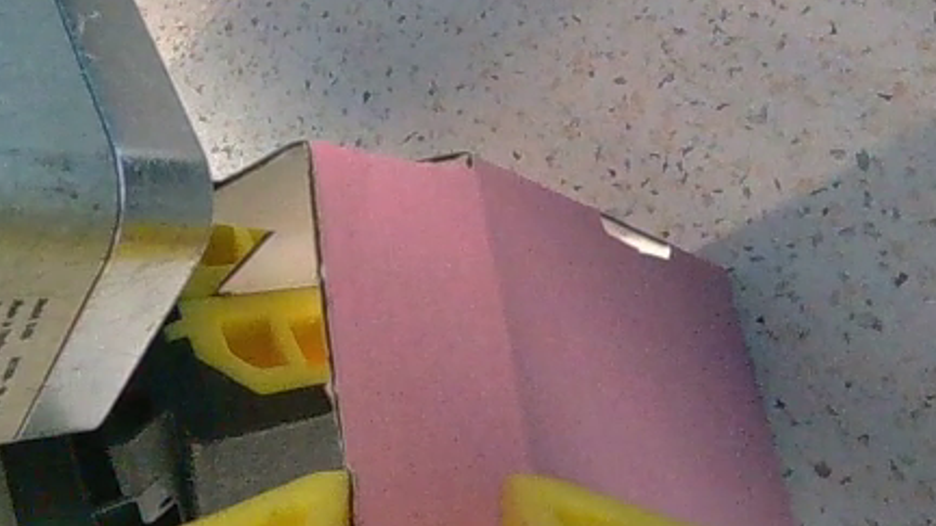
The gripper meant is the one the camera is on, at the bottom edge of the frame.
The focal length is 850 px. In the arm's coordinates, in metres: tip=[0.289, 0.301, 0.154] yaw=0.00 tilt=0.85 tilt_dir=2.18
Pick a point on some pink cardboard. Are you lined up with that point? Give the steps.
Pink cardboard: at (510, 343)
Going straight down, the gripper lands at: (431, 516)
Error right in the picture ≈ 0.004 m
Error up in the picture ≈ 0.019 m
Picture right, in the arm's axes = (cos(yaw), sin(yaw)) = (cos(0.00), sin(0.00)) = (1.000, 0.000)
Picture up, in the arm's axes = (-sin(yaw), cos(yaw)) = (0.000, 1.000)
Move = error right · picture right + error up · picture up = 0.004 · (1.000, 0.000) + 0.019 · (0.000, 1.000) = (0.004, 0.019) m
Target = tip + move = (0.289, 0.301) + (0.004, 0.019) = (0.293, 0.320) m
Distance to move = √(0.004² + 0.019²) = 0.019 m
Lined up (within 0.02 m)? 0.019 < 0.02, so yes
